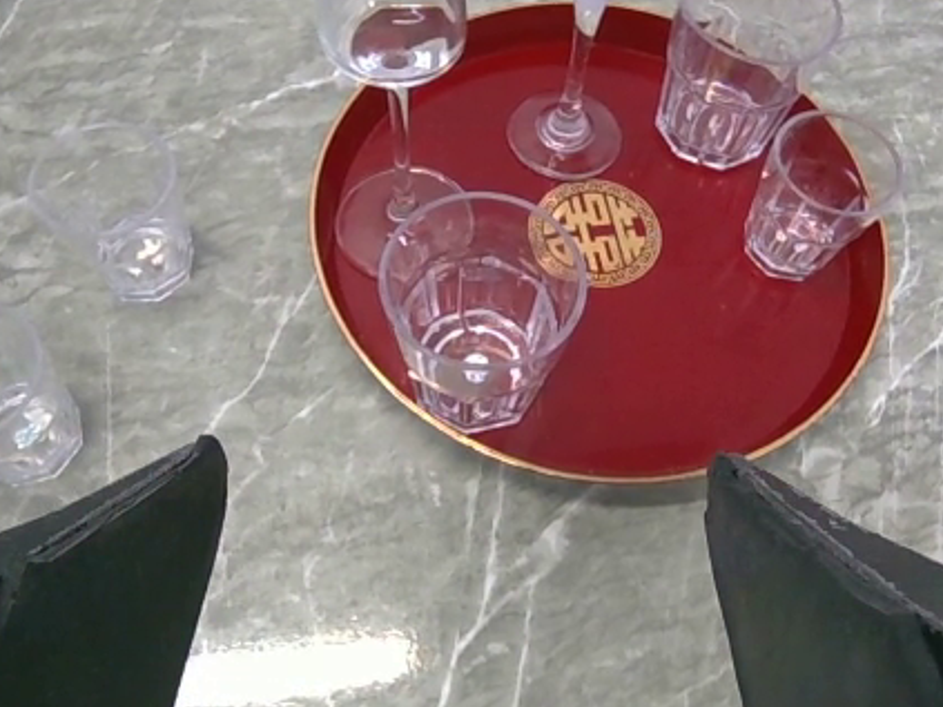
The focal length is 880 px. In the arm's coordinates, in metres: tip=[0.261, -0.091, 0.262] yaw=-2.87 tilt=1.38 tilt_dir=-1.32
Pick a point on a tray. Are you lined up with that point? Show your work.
Tray: pixel (696, 357)
Going straight down, the gripper lands at: (429, 688)
Gap right in the image: about 0.127 m
Gap up in the image: about 0.161 m
Image right, in the arm's axes = (cos(yaw), sin(yaw)) = (cos(-2.87), sin(-2.87)) = (-0.963, -0.268)
Image up, in the arm's axes = (-sin(yaw), cos(yaw)) = (0.268, -0.963)
Move = gap right * image right + gap up * image up = 0.127 * (-0.963, -0.268) + 0.161 * (0.268, -0.963) = (-0.079, -0.189) m
Target = tip + move = (0.261, -0.091) + (-0.079, -0.189) = (0.182, -0.280) m
Length of the move = sqrt((-0.079)^2 + (-0.189)^2) = 0.205 m
Lined up (within 0.02 m)? 0.205 >= 0.02, so no
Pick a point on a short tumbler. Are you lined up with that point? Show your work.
Short tumbler: pixel (484, 282)
Going straight down, the gripper lands at: (429, 688)
Gap right in the image: about 0.017 m
Gap up in the image: about 0.179 m
Image right, in the arm's axes = (cos(yaw), sin(yaw)) = (cos(-2.87), sin(-2.87)) = (-0.963, -0.268)
Image up, in the arm's axes = (-sin(yaw), cos(yaw)) = (0.268, -0.963)
Move = gap right * image right + gap up * image up = 0.017 * (-0.963, -0.268) + 0.179 * (0.268, -0.963) = (0.032, -0.177) m
Target = tip + move = (0.261, -0.091) + (0.032, -0.177) = (0.293, -0.268) m
Length of the move = sqrt(0.032^2 + (-0.177)^2) = 0.180 m
Lined up (within 0.02 m)? 0.180 >= 0.02, so no
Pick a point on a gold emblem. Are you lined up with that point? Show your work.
Gold emblem: pixel (607, 219)
Going straight down, the gripper lands at: (429, 688)
Gap right in the image: about 0.084 m
Gap up in the image: about 0.243 m
Image right, in the arm's axes = (cos(yaw), sin(yaw)) = (cos(-2.87), sin(-2.87)) = (-0.963, -0.268)
Image up, in the arm's axes = (-sin(yaw), cos(yaw)) = (0.268, -0.963)
Move = gap right * image right + gap up * image up = 0.084 * (-0.963, -0.268) + 0.243 * (0.268, -0.963) = (-0.016, -0.257) m
Target = tip + move = (0.261, -0.091) + (-0.016, -0.257) = (0.245, -0.348) m
Length of the move = sqrt((-0.016)^2 + (-0.257)^2) = 0.257 m
Lined up (within 0.02 m)? 0.257 >= 0.02, so no
